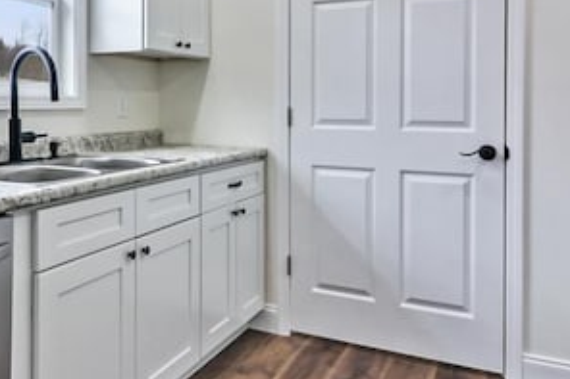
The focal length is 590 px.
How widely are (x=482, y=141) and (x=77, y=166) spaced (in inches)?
67.9

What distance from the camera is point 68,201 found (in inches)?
64.5

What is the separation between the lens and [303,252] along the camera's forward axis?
3.08m

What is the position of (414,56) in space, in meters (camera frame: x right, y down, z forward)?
(0.57, -0.61, 2.78)

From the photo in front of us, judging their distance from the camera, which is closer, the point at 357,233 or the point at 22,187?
the point at 22,187

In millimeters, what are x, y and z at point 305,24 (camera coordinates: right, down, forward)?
(93, -823, 2922)

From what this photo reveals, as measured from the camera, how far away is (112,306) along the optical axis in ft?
6.13

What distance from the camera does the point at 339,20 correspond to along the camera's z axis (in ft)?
9.41

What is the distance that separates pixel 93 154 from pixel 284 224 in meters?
1.04

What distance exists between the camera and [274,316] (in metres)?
3.15

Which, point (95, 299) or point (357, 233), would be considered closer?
point (95, 299)

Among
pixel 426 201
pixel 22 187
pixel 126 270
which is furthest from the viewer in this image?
pixel 426 201

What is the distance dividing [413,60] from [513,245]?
88 cm

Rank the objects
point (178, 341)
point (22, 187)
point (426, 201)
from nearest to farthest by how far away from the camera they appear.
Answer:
point (22, 187) < point (178, 341) < point (426, 201)

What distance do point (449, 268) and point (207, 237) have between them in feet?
3.65

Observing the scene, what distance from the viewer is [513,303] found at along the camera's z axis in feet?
9.11

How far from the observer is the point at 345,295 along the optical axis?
3.05 m

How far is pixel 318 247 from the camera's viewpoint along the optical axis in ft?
10.0

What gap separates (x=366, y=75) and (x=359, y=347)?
4.23 ft

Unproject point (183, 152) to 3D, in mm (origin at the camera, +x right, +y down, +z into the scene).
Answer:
(-477, -172, 2733)

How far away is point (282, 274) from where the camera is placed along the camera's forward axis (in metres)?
3.12

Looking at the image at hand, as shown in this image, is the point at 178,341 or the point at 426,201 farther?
the point at 426,201

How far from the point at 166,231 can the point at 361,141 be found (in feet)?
3.77
